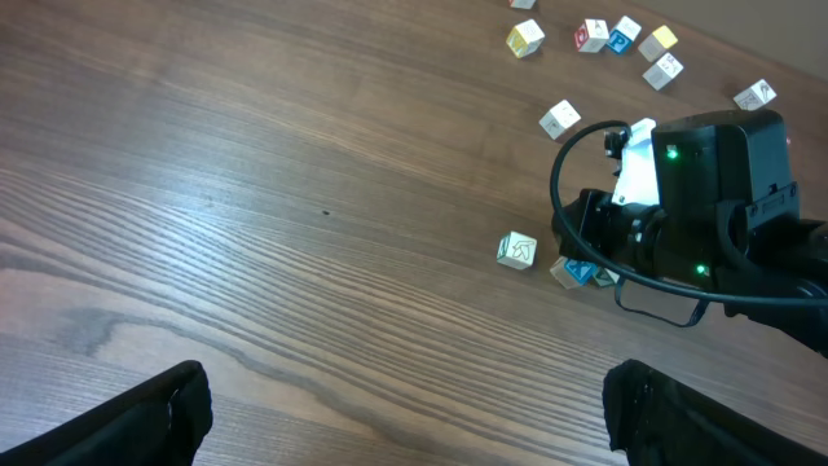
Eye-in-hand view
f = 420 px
The straight-line distance between the gripper tips and the bird cube at pixel 519,246 is 363 millimetres.
